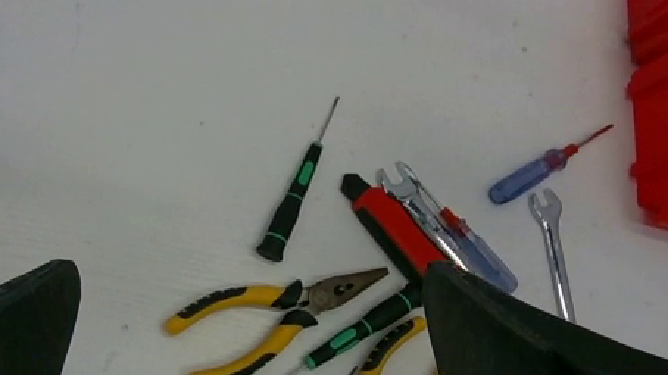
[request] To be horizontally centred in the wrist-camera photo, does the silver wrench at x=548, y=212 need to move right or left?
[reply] Left
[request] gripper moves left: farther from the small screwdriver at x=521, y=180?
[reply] Yes
